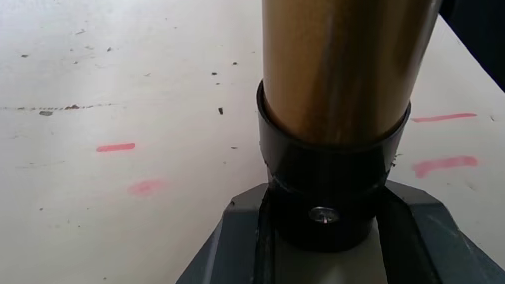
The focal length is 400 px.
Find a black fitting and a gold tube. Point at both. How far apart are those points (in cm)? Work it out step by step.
Black fitting: pixel (323, 187), depth ≈ 7.7 cm
Gold tube: pixel (350, 87), depth ≈ 6.3 cm
Gap in the image plane ≈ 1.7 cm
Depth gap = 7.7 - 6.3 = 1.4 cm
Distance = √(gap in the image plane² + depth gap²) = √(1.7² + 1.4²) = 2.2 cm
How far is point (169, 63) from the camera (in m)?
0.153
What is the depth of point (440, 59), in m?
0.167
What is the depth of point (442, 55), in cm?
16.9
